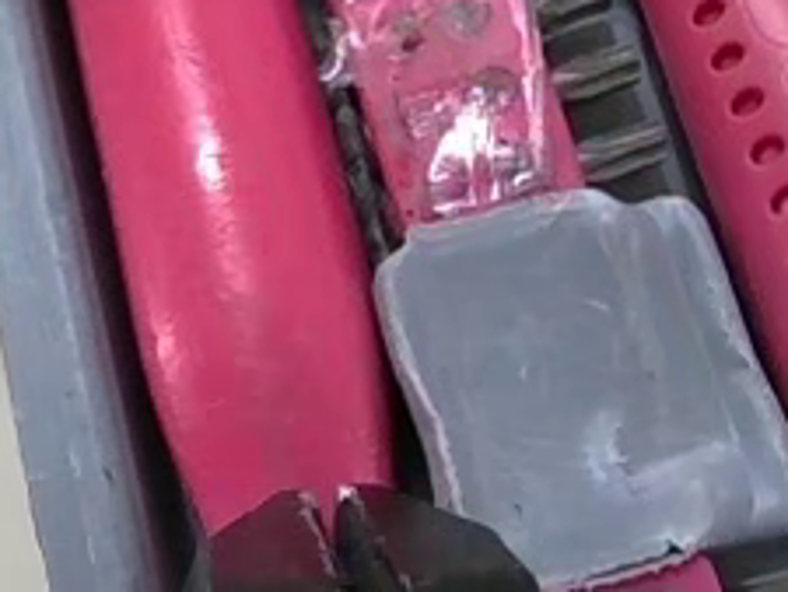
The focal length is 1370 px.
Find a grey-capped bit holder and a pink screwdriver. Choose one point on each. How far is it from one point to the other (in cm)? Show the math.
Grey-capped bit holder: at (579, 373), depth ≈ 10.4 cm
Pink screwdriver: at (208, 215), depth ≈ 11.3 cm
Gap in the image plane ≈ 3.1 cm
Depth gap = 11.3 - 10.4 = 0.9 cm
Straight-line distance = sqrt(gap in the image plane^2 + depth gap^2) = sqrt(3.1^2 + 0.9^2) = 3.2 cm
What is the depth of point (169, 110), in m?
0.117
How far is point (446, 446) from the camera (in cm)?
10.5
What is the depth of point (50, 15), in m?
0.128
